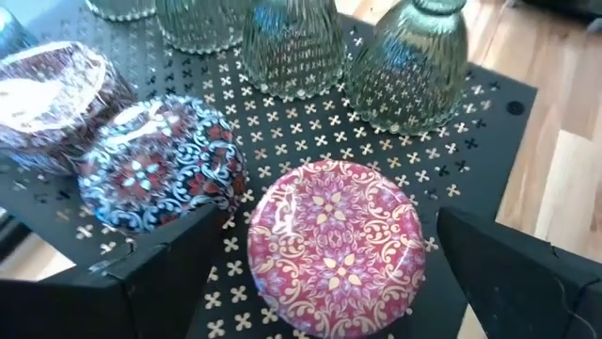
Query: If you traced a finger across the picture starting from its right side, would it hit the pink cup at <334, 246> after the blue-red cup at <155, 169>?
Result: no
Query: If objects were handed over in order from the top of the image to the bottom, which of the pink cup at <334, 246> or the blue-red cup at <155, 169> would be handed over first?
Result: the blue-red cup
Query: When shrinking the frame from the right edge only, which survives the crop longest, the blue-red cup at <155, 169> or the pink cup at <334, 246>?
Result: the blue-red cup
